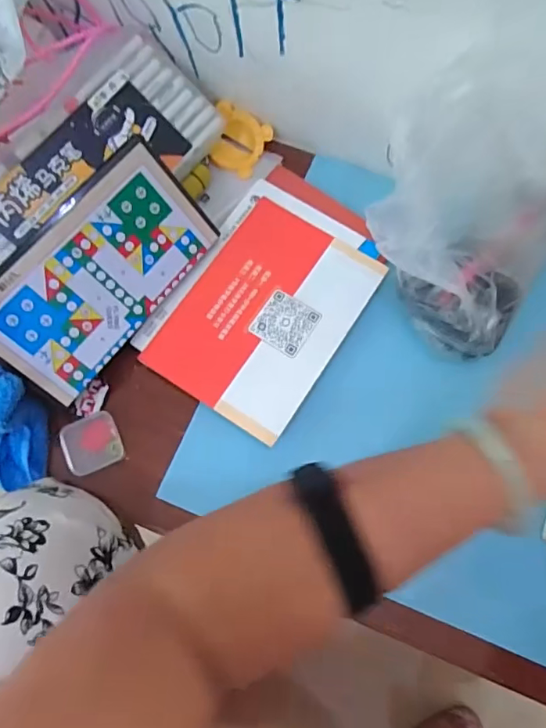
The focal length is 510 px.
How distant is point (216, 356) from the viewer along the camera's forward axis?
0.45 meters

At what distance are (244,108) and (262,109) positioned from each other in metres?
0.02

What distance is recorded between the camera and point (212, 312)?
0.46 metres

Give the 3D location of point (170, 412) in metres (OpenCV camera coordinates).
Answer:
(-0.092, 0.044, 0.454)

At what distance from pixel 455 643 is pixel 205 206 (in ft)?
1.50

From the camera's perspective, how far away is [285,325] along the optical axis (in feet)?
1.49

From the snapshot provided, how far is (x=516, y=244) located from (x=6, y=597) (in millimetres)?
468

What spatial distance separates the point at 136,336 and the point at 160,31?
282mm

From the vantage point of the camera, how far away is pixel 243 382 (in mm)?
441

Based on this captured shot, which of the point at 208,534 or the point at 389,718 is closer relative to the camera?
the point at 208,534

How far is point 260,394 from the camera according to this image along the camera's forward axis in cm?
43.7

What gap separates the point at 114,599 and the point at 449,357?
341mm

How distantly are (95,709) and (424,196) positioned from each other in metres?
0.38

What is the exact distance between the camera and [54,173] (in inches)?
17.07

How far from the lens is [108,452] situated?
1.421 ft

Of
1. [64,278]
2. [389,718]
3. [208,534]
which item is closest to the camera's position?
[208,534]

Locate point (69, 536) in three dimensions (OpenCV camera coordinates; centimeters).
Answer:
(-14.3, 12.1, 35.6)

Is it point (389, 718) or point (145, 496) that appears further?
point (389, 718)

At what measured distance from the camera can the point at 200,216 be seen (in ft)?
1.51

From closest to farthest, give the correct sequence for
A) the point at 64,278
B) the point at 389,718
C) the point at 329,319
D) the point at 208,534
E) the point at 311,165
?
the point at 208,534
the point at 64,278
the point at 329,319
the point at 311,165
the point at 389,718

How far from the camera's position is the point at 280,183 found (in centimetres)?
50.2

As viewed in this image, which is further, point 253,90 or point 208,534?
point 253,90

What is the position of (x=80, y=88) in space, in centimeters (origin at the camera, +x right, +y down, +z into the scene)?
(-16.7, -23.9, 43.9)
